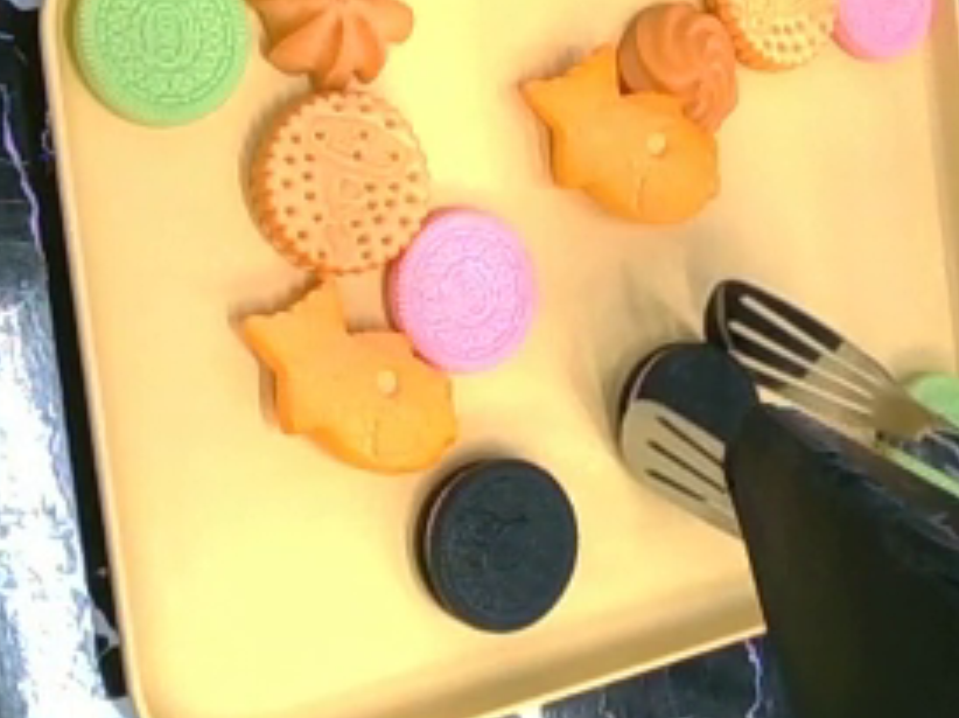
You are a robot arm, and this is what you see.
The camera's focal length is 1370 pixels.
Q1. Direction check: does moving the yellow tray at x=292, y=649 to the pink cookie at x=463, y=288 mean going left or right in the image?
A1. Right

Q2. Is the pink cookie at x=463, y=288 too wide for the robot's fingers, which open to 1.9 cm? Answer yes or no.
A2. Yes

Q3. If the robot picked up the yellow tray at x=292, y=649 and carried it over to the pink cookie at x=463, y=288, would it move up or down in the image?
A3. Up

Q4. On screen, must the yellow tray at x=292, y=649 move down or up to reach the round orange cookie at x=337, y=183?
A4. Up

